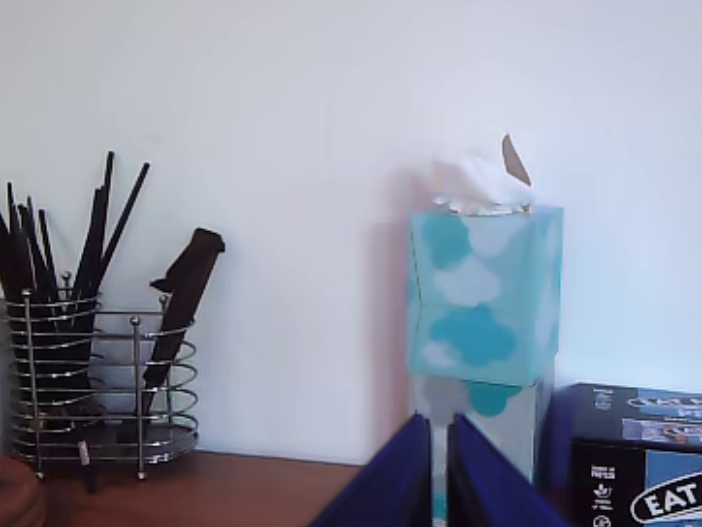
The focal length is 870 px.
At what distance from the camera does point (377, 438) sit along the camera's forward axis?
31.33 inches

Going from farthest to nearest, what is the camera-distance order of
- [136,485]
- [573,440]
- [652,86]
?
[136,485] > [652,86] > [573,440]

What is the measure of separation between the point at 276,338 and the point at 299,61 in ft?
0.814

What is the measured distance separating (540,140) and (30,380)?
47.9 centimetres

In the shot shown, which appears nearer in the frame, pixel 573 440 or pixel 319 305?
pixel 573 440

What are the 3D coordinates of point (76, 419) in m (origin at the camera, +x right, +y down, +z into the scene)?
(-0.235, 0.135, 0.783)

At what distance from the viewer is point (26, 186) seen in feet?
2.795

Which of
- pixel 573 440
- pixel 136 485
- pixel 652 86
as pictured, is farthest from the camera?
pixel 136 485

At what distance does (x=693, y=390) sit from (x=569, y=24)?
0.318 metres

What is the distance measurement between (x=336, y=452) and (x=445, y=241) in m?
0.275

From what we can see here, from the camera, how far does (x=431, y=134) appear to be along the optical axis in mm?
738

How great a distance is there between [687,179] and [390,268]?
0.259 meters

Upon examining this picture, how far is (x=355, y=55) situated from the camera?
746 mm

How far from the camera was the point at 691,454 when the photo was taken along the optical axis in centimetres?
57.8

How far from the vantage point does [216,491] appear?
74.6 cm

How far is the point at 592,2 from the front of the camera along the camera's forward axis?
686mm

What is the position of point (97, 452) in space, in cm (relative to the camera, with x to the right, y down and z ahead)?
(-21.5, 16.1, 77.4)

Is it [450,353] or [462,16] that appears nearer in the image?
[450,353]

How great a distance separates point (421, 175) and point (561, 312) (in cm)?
16.7

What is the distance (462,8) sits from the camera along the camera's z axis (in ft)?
2.346

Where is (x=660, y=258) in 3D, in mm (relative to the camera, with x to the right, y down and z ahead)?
(254, -4, 702)

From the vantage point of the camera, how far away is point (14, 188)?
0.855m

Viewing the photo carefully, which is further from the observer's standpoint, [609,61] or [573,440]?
[609,61]
